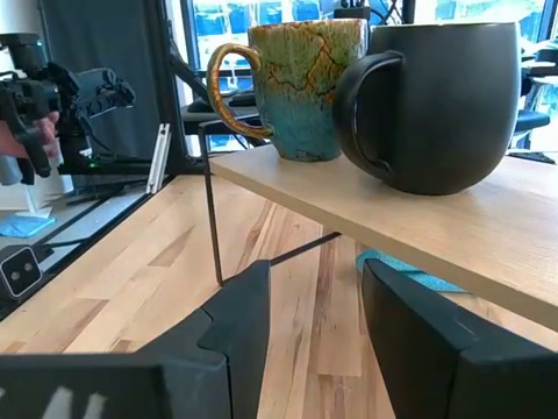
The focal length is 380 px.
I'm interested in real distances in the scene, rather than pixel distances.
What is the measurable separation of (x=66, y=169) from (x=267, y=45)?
753 millimetres

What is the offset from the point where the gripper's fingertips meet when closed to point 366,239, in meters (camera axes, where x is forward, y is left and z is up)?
(0.112, -0.039, 0.001)

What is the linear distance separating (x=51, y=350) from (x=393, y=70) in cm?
36.3

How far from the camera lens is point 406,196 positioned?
0.26 m

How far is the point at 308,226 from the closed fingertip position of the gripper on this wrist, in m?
0.42

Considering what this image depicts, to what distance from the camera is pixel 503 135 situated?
0.24m

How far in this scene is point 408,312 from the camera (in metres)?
0.07

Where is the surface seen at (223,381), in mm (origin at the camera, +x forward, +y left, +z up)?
(53, 8, -24)

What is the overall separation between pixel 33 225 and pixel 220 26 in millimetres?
2223

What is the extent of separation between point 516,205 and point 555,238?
0.146ft

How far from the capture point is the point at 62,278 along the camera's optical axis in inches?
17.82

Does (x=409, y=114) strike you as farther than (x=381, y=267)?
Yes

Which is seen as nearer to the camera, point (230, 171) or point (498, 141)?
point (498, 141)

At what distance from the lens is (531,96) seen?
291.8cm

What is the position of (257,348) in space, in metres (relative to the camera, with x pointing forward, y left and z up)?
(0.079, 0.004, -0.029)

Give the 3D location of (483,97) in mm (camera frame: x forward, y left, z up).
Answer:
(214, -118, 65)

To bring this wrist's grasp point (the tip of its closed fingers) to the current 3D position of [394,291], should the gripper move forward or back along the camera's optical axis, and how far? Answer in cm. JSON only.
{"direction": "back", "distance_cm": 2.7}

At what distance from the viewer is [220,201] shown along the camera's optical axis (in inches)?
24.76

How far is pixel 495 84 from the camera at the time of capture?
213 mm

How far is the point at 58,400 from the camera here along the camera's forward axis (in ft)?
0.12

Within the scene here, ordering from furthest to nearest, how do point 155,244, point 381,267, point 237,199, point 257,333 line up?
point 237,199, point 155,244, point 381,267, point 257,333

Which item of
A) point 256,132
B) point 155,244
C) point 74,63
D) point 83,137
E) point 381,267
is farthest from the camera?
point 74,63

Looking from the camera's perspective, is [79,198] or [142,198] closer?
[142,198]

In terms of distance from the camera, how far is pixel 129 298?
402 mm

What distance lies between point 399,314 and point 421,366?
0.038 ft

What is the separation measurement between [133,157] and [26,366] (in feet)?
3.03

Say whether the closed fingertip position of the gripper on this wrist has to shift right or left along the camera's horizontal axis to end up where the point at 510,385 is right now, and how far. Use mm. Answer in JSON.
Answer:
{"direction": "right", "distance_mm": 17}
